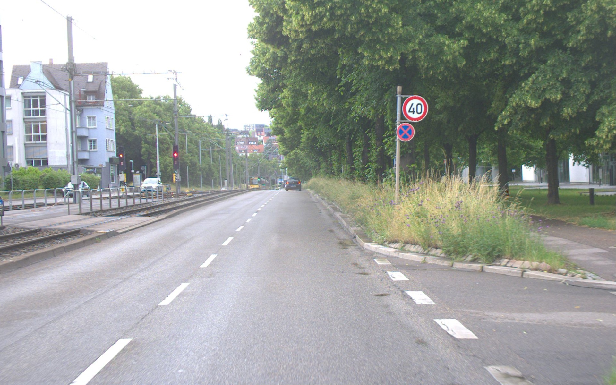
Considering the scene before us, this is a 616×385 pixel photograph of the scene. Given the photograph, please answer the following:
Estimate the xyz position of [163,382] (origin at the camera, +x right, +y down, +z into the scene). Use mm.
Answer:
(-1080, 1459, 8309)

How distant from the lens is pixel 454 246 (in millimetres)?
19664

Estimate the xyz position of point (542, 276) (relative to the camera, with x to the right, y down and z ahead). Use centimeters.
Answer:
(359, 133, 1667)

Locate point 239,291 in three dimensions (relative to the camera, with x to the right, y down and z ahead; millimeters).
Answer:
(-922, 1423, 15325)

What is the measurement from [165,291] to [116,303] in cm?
182

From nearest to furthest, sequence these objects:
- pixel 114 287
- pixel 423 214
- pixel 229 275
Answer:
pixel 114 287 < pixel 229 275 < pixel 423 214

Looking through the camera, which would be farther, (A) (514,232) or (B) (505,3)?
(B) (505,3)

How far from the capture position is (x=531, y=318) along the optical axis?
12.3 m

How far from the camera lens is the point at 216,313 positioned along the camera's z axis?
12.6 metres

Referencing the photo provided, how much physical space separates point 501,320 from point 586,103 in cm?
1758

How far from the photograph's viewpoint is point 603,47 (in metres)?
28.7

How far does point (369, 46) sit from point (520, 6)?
16.1 ft

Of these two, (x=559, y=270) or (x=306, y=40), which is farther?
(x=306, y=40)

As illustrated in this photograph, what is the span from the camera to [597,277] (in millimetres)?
16293

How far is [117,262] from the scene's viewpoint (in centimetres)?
2030

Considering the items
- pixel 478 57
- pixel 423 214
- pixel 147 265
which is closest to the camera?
pixel 147 265

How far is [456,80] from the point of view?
33.8 meters

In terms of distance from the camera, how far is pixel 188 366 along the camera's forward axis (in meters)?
9.10

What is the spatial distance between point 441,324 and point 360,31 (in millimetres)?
17113

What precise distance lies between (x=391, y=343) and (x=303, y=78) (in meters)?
32.6

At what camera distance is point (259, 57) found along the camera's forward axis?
39.9 meters

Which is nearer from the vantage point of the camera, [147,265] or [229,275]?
[229,275]

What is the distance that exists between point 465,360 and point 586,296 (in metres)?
5.74
